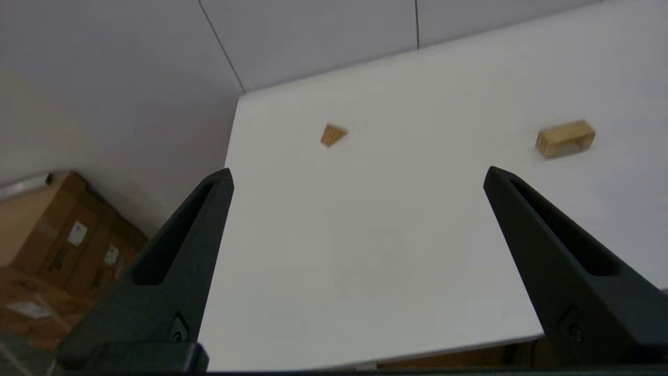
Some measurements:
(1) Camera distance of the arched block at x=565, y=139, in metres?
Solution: Roughly 0.444 metres from the viewpoint.
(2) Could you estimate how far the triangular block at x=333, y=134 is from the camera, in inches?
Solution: It's about 23.4 inches away.
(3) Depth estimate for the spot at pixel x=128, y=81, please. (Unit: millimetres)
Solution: That's 730 millimetres.
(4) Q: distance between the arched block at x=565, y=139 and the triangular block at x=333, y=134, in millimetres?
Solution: Around 348 millimetres, point to point.
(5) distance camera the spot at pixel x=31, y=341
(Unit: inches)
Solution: That's 40.0 inches.
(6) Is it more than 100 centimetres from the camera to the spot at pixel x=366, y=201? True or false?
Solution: False
